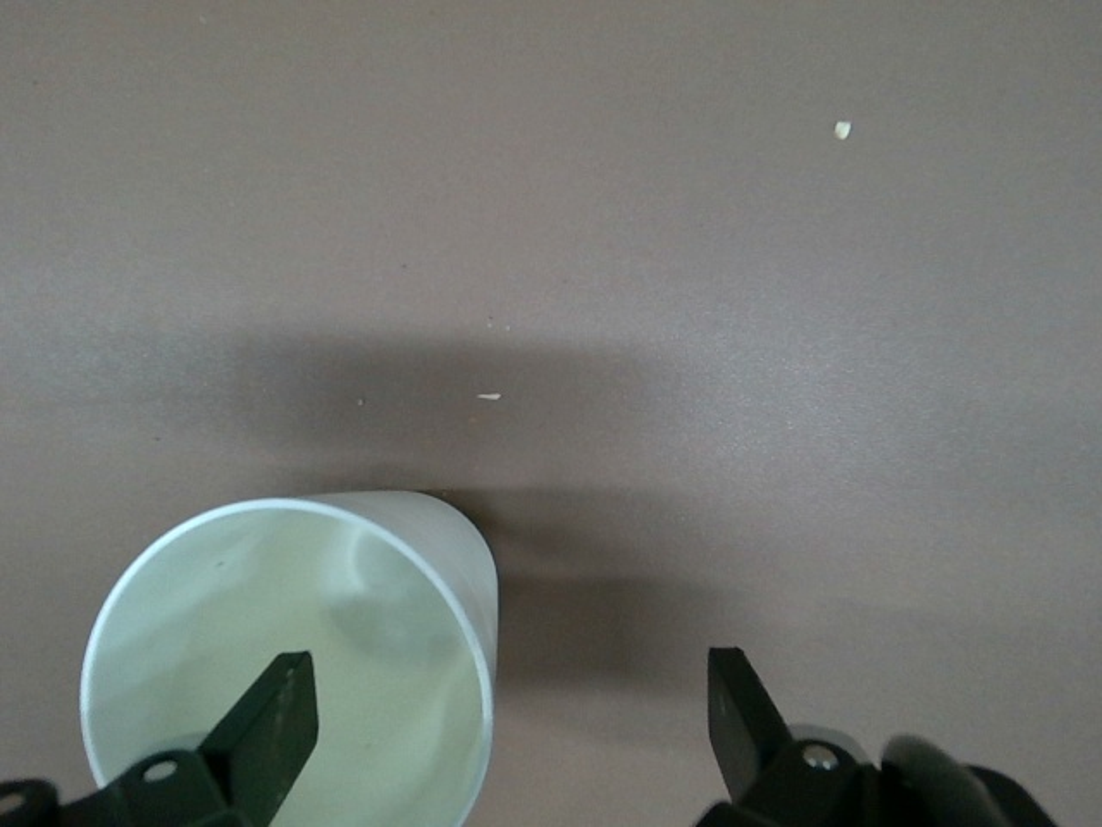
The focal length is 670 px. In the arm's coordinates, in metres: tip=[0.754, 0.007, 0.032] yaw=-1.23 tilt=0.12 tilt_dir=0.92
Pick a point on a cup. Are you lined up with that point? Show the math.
Cup: pixel (376, 581)
Going straight down, the gripper lands at: (511, 658)
Offset right in the picture ≈ -0.045 m
Offset up in the picture ≈ 0.011 m
Picture right, in the arm's axes = (cos(yaw), sin(yaw)) = (cos(-1.23), sin(-1.23)) = (0.334, -0.942)
Picture up, in the arm's axes = (-sin(yaw), cos(yaw)) = (0.942, 0.334)
Move = offset right * picture right + offset up * picture up = -0.045 * (0.334, -0.942) + 0.011 * (0.942, 0.334) = (-0.005, 0.046) m
Target = tip + move = (0.754, 0.007) + (-0.005, 0.046) = (0.749, 0.053) m
Length of the move = sqrt((-0.005)^2 + 0.046^2) = 0.046 m
Lined up (within 0.02 m)? 0.046 >= 0.02, so no
